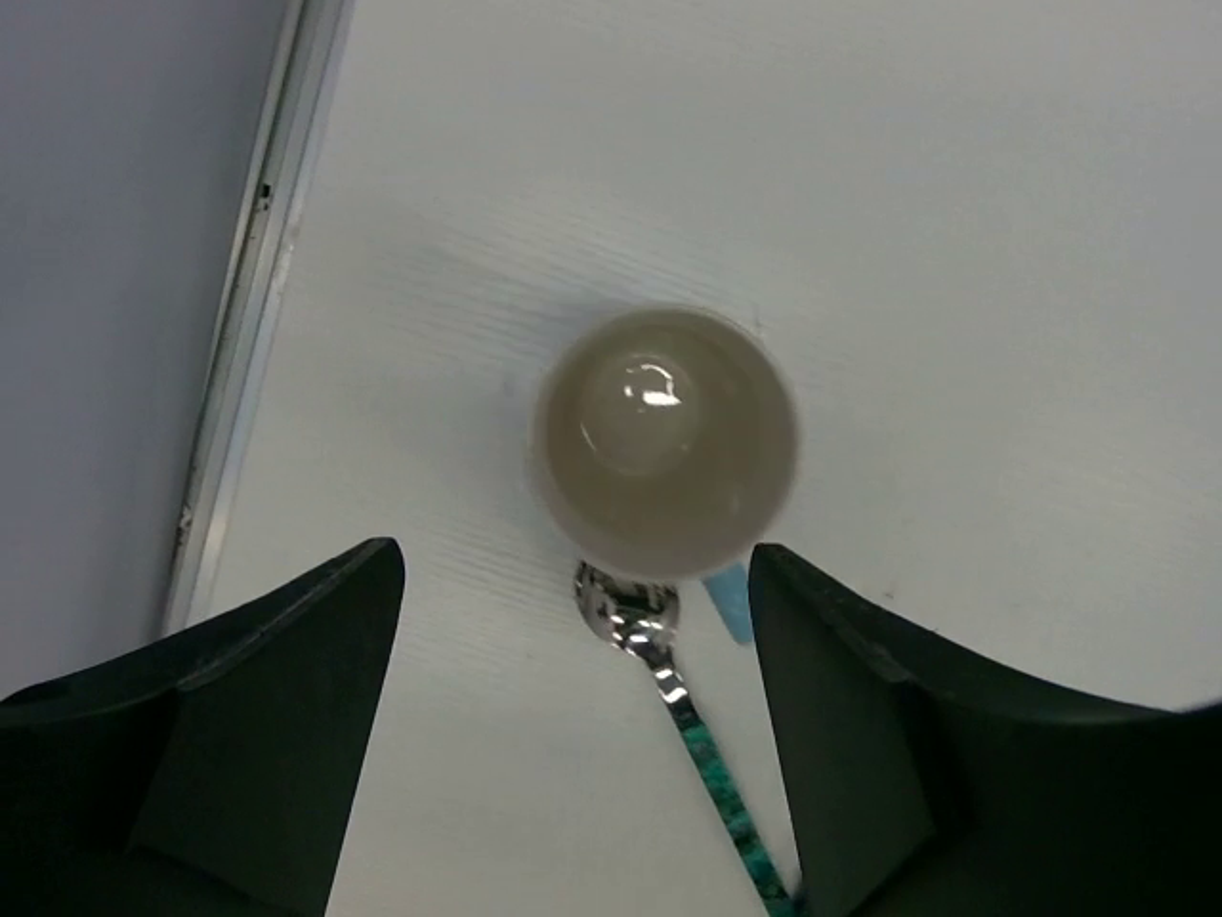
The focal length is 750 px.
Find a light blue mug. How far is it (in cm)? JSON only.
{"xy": [663, 428], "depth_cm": 23.3}
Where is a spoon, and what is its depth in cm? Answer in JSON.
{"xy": [634, 616], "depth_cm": 31.5}
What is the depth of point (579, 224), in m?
0.31
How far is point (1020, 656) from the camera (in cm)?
34.1
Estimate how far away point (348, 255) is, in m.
0.31
